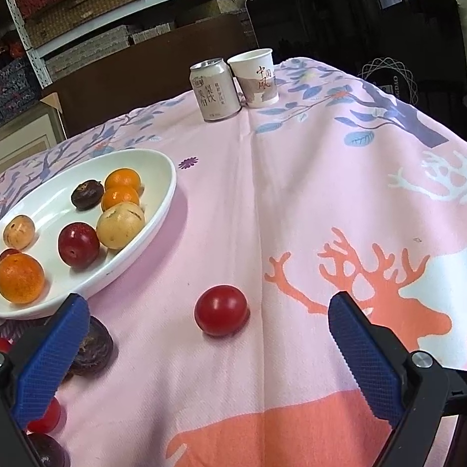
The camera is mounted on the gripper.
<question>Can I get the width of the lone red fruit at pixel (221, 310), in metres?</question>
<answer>0.031 m</answer>
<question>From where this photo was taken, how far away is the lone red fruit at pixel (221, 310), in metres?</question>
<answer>0.165 m</answer>
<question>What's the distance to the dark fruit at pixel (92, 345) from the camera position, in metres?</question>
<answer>0.170 m</answer>
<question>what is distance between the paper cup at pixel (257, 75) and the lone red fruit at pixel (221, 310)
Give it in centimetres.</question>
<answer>37.3 cm</answer>
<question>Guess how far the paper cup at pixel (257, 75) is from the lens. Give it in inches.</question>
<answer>16.8 in</answer>
